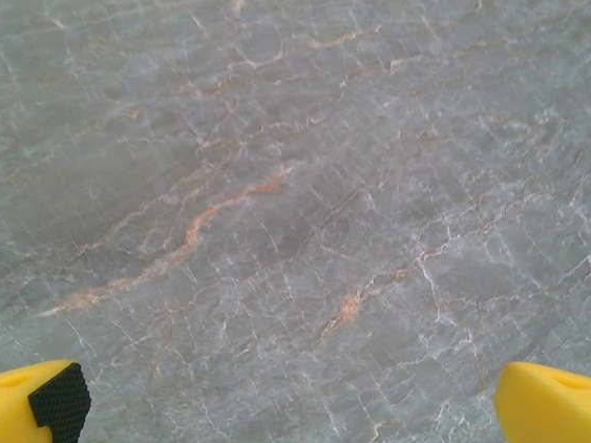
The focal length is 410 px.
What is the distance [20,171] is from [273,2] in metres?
0.236

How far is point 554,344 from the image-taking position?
0.287 metres

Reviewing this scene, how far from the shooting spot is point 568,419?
72 millimetres

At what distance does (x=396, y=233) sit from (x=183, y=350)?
162 millimetres

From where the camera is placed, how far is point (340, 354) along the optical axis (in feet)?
0.846

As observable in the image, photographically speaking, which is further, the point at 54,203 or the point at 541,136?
the point at 541,136

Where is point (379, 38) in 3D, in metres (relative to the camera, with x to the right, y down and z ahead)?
(0.072, -0.156, 0.356)

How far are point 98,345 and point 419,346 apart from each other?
7.81 inches

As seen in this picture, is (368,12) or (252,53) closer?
(252,53)

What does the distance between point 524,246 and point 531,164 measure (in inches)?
2.91

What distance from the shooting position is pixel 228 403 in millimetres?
236

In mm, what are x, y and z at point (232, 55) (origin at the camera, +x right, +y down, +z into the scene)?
(-49, -129, 321)

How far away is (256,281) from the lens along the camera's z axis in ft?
0.866

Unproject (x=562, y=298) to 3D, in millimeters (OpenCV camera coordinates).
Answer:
(193, 56, 301)

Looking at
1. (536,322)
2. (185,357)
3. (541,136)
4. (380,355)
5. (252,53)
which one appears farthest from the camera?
(541,136)

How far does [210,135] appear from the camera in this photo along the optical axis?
0.293 meters

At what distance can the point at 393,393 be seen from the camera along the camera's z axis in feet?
0.839

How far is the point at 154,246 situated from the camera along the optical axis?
0.851 ft

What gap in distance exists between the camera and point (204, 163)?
28.5 centimetres

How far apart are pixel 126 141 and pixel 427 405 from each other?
263 mm

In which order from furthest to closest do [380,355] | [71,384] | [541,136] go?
[541,136], [380,355], [71,384]

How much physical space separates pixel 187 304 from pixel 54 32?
0.226 meters

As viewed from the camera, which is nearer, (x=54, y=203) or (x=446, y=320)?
(x=54, y=203)
